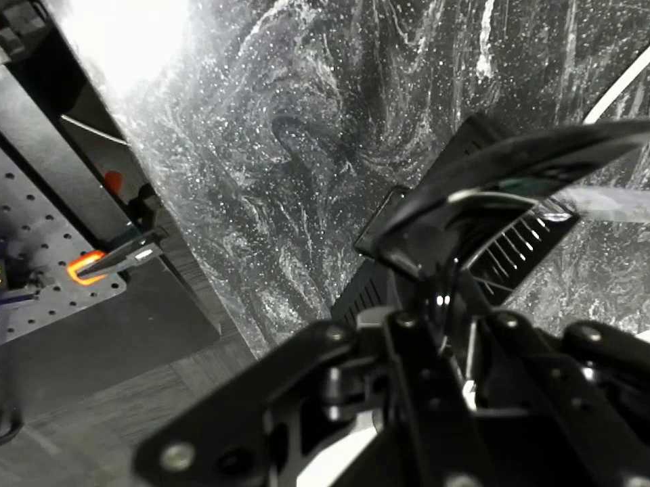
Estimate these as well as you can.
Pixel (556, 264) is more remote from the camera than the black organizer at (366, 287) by 7.7 cm.
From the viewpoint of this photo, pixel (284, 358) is 11.0 cm away.
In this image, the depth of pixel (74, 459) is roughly 169.9 cm.
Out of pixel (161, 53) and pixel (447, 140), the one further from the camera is pixel (447, 140).
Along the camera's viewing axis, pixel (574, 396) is 9.0 cm out.
